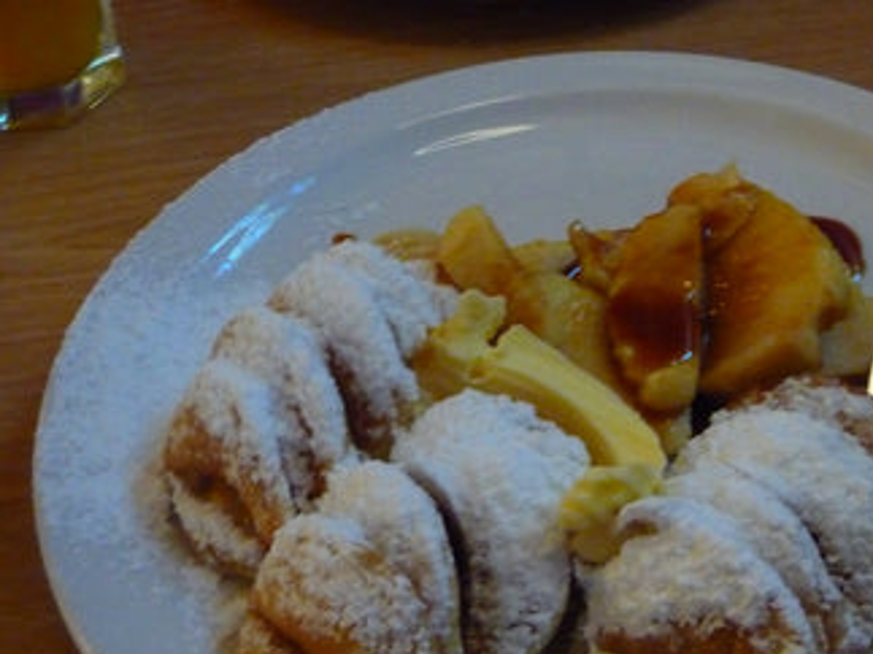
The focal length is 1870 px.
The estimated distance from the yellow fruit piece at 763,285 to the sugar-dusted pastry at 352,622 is 15.7 centimeters.
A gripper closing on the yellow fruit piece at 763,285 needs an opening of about 3.5 centimeters.
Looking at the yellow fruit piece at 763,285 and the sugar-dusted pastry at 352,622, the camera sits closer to the sugar-dusted pastry.
